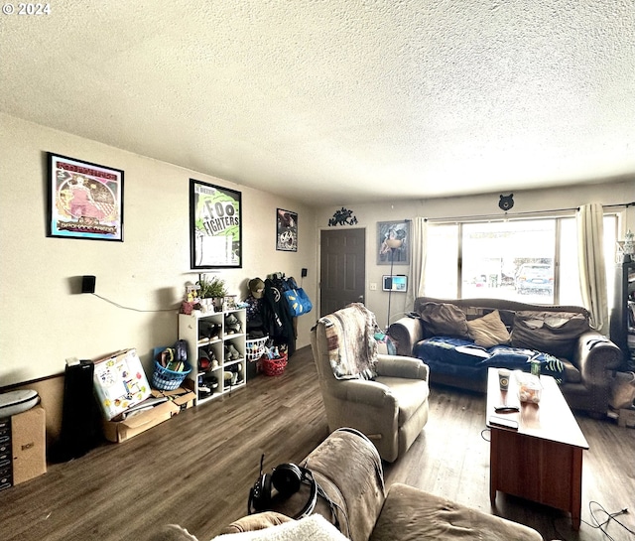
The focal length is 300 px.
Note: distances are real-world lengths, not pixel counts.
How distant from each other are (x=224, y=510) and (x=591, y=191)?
4917mm

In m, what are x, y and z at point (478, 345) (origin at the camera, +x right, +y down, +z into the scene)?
(1.96, 0.92, 3.60)

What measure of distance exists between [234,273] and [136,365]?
1.54 meters

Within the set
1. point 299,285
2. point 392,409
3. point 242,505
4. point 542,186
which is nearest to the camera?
point 242,505

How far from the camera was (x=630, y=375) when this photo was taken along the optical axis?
8.87 feet

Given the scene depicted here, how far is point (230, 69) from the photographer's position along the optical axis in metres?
1.53

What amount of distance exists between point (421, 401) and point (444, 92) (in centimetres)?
217

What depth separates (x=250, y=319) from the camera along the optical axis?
13.0 ft

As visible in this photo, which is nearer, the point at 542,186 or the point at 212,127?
the point at 212,127

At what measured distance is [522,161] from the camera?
2.84 meters

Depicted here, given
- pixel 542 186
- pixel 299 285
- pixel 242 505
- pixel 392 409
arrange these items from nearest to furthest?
pixel 242 505, pixel 392 409, pixel 542 186, pixel 299 285

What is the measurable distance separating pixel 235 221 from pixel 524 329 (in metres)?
3.78

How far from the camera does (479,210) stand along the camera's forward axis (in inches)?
167

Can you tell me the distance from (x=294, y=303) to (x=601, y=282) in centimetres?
374

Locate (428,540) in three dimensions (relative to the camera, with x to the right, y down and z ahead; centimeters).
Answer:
(40, 97, 107)

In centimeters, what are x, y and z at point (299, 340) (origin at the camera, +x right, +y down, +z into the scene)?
(-31, 121, 508)

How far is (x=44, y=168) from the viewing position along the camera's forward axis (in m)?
2.24

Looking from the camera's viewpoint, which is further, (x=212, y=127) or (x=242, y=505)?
(x=212, y=127)

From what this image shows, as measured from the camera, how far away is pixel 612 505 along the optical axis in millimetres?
1762

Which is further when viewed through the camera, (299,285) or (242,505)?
(299,285)

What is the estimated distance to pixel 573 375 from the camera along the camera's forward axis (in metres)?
2.89

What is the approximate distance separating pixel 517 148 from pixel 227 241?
3.15 metres

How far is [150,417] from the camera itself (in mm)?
2566
